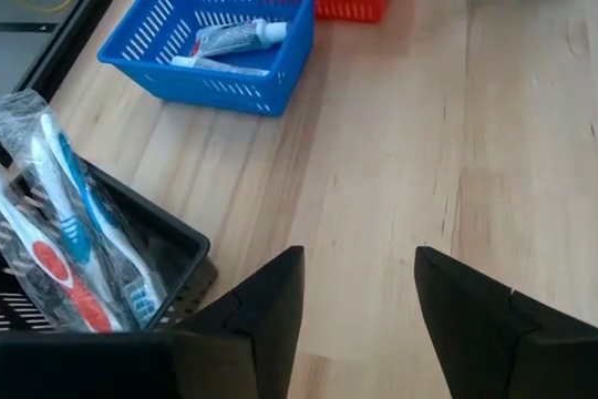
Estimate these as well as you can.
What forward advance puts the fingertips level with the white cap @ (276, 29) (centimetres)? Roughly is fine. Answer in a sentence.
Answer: The forward distance from the fingertips along the tool axis to the white cap @ (276, 29) is 25 cm.
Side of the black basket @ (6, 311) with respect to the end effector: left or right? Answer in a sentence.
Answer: Compared with the jaws, the black basket @ (6, 311) is off to the left.
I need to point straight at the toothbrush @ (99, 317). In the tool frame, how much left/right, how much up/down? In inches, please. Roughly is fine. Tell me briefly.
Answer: It's 6 in to the left and 3 in down.
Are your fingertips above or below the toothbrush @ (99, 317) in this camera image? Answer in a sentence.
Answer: In the camera image, the fingertips are above the toothbrush @ (99, 317).
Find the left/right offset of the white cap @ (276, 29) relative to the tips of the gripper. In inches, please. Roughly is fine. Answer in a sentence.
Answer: Laterally, the white cap @ (276, 29) lies away from the gripper tips by 2 in to the left.
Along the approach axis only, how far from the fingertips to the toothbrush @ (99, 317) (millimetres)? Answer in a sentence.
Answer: The fingertips would draw level with the toothbrush @ (99, 317) after a forward move of 72 mm.
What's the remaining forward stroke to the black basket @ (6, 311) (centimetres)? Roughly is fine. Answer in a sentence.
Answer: Projected onto the approach axis, the distance from the fingertips to the black basket @ (6, 311) comes to 9 cm.
